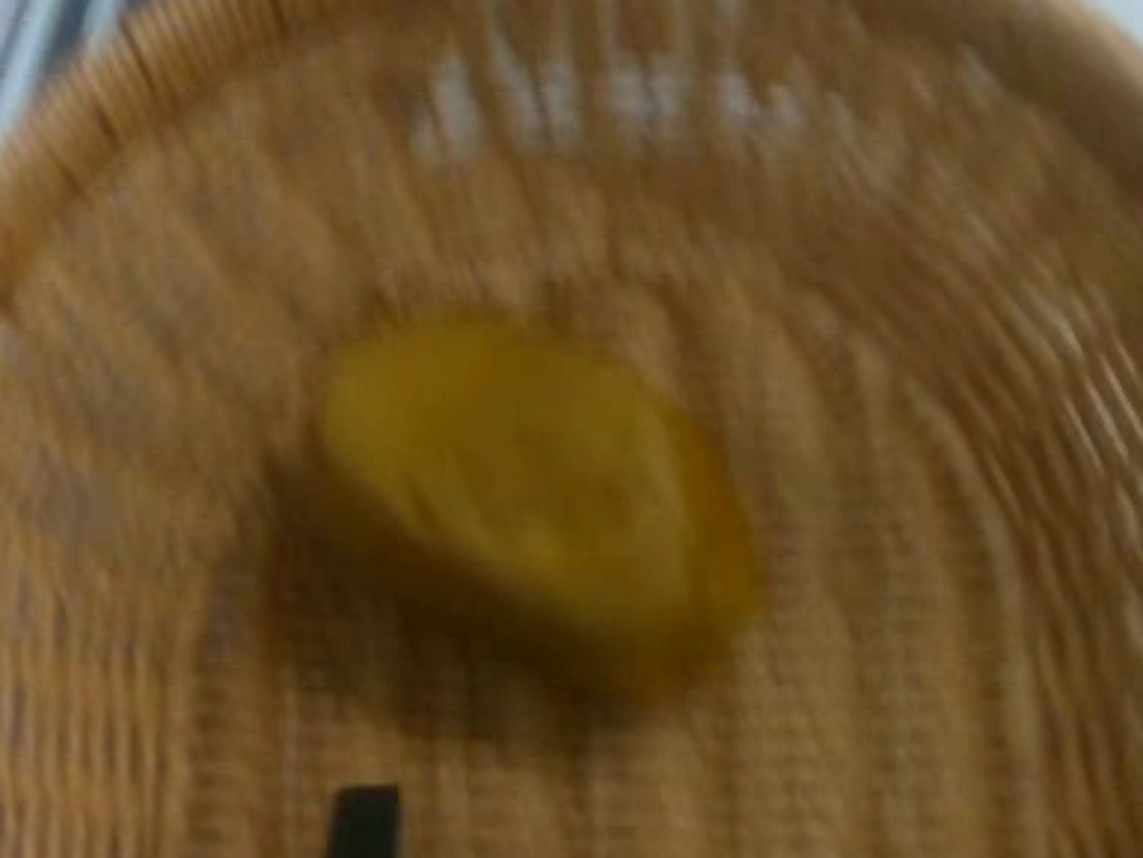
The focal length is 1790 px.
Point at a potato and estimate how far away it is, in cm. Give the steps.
Position in the image: (509, 476)
Edge pixels: (325, 406), (759, 592)
Size in the image = sqrt((759 - 325)^2 + (592 - 406)^2) = 472 px
Real size ≈ 8.6 cm
Distance from the camera = focal length * real size / size in the image = 1790 * 8.6 / 472 = 32.6 cm
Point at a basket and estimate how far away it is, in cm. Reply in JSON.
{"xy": [740, 126], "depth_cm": 35.8}
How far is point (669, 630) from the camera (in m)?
0.315
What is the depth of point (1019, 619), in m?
0.336
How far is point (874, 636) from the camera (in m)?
0.343
